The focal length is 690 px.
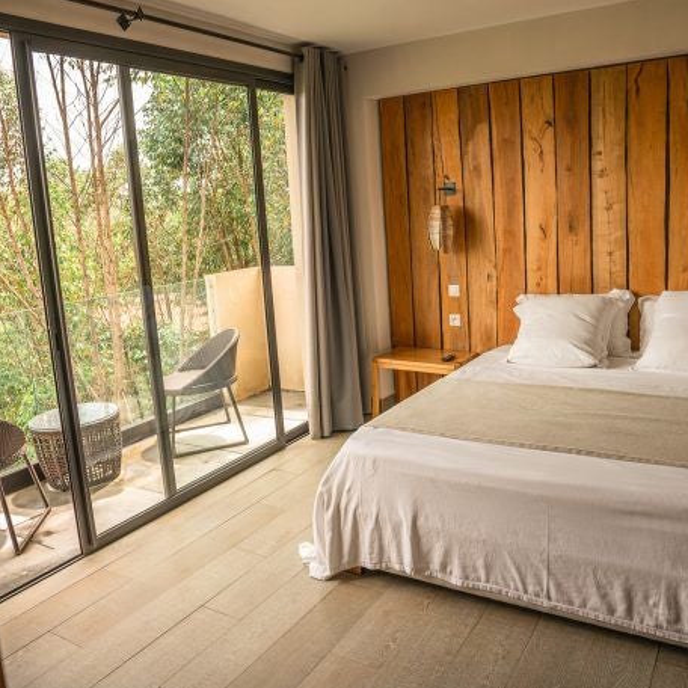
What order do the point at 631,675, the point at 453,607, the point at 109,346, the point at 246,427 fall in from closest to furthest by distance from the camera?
1. the point at 631,675
2. the point at 453,607
3. the point at 109,346
4. the point at 246,427

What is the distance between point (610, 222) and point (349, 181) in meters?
1.63

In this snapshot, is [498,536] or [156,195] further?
[156,195]

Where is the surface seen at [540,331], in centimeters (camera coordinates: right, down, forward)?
(103, -7, 358)

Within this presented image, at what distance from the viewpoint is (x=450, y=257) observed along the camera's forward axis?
431cm

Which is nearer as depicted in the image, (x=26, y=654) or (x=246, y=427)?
(x=26, y=654)

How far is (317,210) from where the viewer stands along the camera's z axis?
410 cm

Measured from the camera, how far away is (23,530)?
3.47 meters

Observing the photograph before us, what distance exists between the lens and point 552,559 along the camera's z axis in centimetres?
230

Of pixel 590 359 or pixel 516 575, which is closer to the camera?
pixel 516 575

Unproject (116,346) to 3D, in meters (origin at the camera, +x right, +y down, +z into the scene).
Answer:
(-1.05, 0.01, 3.24)

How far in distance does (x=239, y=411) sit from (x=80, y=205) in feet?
4.80

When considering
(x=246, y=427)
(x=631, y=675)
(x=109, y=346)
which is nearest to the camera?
(x=631, y=675)

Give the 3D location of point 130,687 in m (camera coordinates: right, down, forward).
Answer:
(-0.66, 1.07, 2.24)

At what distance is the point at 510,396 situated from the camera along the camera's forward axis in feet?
10.1

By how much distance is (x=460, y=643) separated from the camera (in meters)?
2.32

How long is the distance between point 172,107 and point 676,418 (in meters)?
2.68

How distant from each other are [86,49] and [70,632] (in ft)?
7.55

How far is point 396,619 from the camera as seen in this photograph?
2.49 m

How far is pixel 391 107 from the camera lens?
171 inches

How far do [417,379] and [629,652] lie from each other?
2549mm

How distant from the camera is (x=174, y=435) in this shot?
11.6ft

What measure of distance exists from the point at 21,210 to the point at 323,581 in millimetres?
2530
